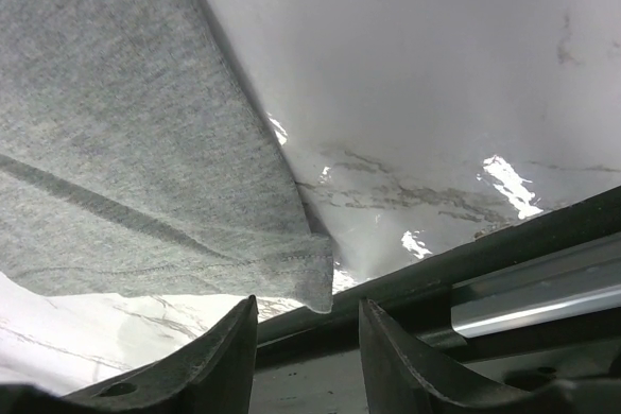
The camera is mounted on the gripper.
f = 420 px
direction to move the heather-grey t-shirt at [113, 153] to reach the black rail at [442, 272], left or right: right
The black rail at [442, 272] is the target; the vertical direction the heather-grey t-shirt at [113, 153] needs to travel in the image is down.
